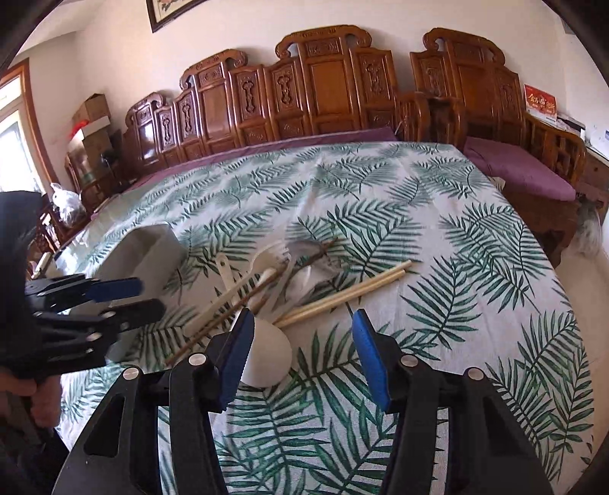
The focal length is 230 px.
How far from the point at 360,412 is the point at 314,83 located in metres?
1.341

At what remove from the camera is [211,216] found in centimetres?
40.2

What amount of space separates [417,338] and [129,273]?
426 millimetres

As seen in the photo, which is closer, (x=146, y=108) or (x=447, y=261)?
(x=447, y=261)

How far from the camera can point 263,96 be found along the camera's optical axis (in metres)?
1.090

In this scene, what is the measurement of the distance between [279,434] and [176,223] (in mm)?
419

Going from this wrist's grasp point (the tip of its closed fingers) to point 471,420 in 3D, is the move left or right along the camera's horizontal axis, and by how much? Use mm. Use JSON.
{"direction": "right", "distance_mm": 49}

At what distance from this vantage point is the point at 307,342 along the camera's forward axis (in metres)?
0.194

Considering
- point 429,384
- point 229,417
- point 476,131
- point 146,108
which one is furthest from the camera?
point 146,108

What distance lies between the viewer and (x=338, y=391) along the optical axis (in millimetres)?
156

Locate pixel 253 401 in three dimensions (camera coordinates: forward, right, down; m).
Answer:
(0.160, -0.040, 0.116)

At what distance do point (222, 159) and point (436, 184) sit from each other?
3.620 ft

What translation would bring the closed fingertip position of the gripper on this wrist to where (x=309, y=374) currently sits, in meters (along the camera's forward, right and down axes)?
(0.042, 0.004, 0.057)

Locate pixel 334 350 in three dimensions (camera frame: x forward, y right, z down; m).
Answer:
(0.183, 0.026, 0.078)

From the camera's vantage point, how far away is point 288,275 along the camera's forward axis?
0.246 meters

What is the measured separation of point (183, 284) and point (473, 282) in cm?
34.6

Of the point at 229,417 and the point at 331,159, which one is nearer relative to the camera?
the point at 229,417

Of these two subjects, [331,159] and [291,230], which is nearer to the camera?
[291,230]

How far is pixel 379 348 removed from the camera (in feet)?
0.280

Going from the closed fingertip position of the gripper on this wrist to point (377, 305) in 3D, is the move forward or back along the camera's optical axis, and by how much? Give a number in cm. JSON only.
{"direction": "forward", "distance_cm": 7.8}

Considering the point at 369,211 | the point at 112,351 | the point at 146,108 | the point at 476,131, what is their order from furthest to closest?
the point at 146,108, the point at 476,131, the point at 369,211, the point at 112,351

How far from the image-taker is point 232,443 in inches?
5.23

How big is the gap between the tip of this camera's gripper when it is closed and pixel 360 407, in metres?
0.085

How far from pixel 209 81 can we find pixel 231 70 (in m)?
0.167

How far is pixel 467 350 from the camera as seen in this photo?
5.92 inches

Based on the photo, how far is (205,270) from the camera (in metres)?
0.294

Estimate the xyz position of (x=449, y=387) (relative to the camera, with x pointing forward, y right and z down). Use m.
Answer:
(0.063, 0.053, 0.047)
